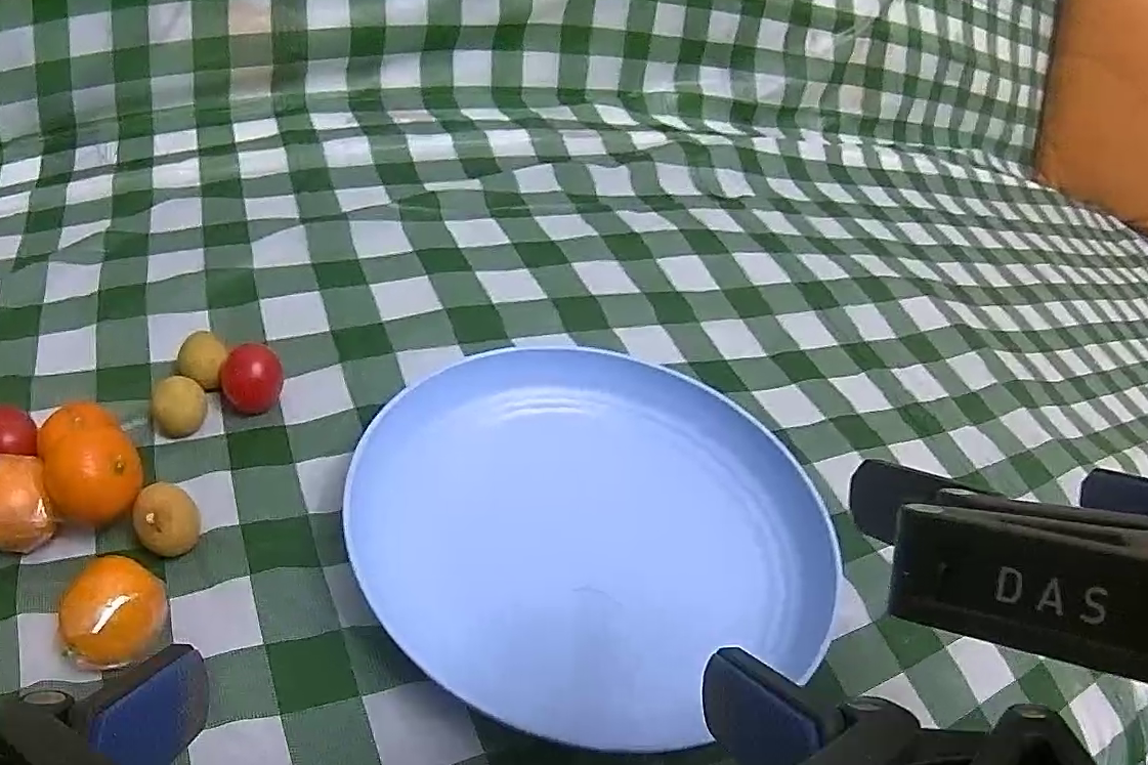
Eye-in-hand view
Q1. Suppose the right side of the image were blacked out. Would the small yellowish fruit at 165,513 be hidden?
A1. no

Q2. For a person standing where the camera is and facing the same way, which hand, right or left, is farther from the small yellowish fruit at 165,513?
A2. right

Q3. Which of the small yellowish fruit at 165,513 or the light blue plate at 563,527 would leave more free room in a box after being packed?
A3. the small yellowish fruit

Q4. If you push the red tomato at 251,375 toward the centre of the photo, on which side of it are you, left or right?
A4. left

